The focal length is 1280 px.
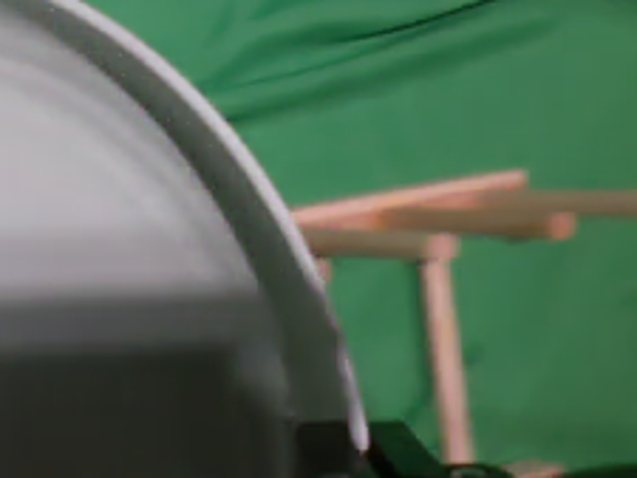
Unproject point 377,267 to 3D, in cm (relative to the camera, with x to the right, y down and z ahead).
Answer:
(2.2, 1.1, 49.3)

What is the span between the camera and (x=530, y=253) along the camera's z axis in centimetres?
52.7

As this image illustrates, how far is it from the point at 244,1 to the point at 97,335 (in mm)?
277

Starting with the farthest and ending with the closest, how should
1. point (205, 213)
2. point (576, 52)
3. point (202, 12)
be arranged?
point (576, 52), point (202, 12), point (205, 213)

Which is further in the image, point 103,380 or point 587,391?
point 587,391

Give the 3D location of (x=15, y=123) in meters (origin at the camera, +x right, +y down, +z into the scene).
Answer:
(-0.047, -0.018, 0.197)

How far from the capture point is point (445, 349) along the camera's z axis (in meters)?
0.503

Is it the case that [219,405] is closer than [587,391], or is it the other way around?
[219,405]

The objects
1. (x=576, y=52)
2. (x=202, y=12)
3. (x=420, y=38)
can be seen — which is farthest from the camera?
(x=576, y=52)

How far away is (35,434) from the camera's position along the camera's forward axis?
0.204 m

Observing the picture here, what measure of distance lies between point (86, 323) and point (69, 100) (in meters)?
0.036

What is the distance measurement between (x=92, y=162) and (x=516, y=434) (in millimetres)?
359

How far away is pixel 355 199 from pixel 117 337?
0.946ft

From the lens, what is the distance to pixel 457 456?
50.6 cm

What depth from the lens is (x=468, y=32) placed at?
507 millimetres

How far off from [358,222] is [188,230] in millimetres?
269

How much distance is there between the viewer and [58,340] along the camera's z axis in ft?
0.661

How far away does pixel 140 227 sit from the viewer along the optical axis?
0.650 ft

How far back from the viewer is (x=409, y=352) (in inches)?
19.70

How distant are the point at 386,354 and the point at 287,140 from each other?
0.091 meters

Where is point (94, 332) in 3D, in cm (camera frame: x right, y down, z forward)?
(-3.5, 1.5, 20.1)

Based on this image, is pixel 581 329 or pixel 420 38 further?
pixel 581 329

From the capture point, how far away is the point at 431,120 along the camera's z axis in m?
0.502
